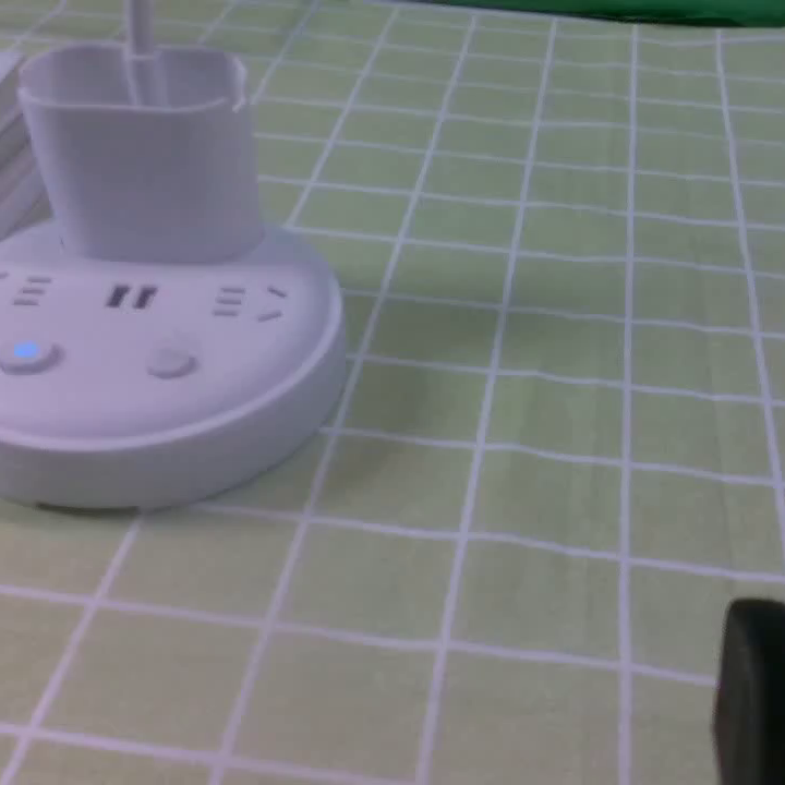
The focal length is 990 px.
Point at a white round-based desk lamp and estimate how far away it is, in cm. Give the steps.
Position in the image: (131, 341)
Endpoints: (20, 91), (198, 499)
Apparent size = √((198 - 20)² + (499 - 91)²) = 445 px
Physical size ≈ 13.5 cm
Distance from the camera = focal length · physical size / apparent size = 990 · 13.5 / 445 = 30.0 cm
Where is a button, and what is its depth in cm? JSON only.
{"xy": [28, 355], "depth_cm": 29.4}
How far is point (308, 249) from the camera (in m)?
0.35
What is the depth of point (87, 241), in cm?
33.4
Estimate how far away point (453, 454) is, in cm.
31.9
